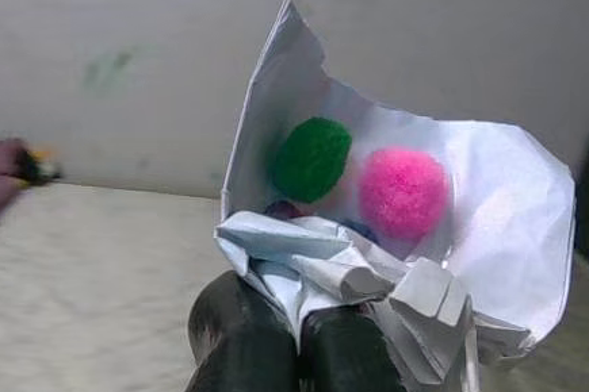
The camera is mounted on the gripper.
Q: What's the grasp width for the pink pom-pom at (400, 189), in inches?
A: ~0.9 in.
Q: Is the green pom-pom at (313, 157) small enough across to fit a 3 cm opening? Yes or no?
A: Yes.
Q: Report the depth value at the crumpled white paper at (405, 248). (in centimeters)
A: ~13.3 cm.
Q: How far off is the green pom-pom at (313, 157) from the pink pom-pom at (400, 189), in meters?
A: ~0.024 m.
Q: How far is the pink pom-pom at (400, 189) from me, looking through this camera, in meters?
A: ~0.134 m.
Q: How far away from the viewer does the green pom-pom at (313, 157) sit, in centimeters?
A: ~12.8 cm.
